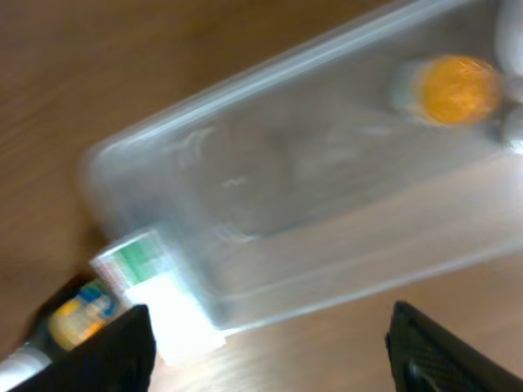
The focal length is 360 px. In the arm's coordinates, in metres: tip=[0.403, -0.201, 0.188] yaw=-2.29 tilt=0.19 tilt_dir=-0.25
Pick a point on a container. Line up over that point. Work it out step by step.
Container: at (320, 200)
Spot straight below the gripper: (295, 171)
Gap right in the image ≈ 0.021 m
Gap up in the image ≈ -0.024 m
Image right, in the arm's axes = (cos(yaw), sin(yaw)) = (cos(-2.29), sin(-2.29)) = (-0.659, -0.752)
Image up, in the arm's axes = (-sin(yaw), cos(yaw)) = (0.752, -0.659)
Move = gap right · image right + gap up · image up = 0.021 · (-0.659, -0.752) + (-0.024) · (0.752, -0.659) = (-0.032, 0.000) m
Goal = tip + move = (0.403, -0.201) + (-0.032, 0.000) = (0.371, -0.201) m
Length of the move = √((-0.032)² + 0.000²) = 0.032 m
Lined up already (within 0.02 m)? 0.032 ≥ 0.02, so no
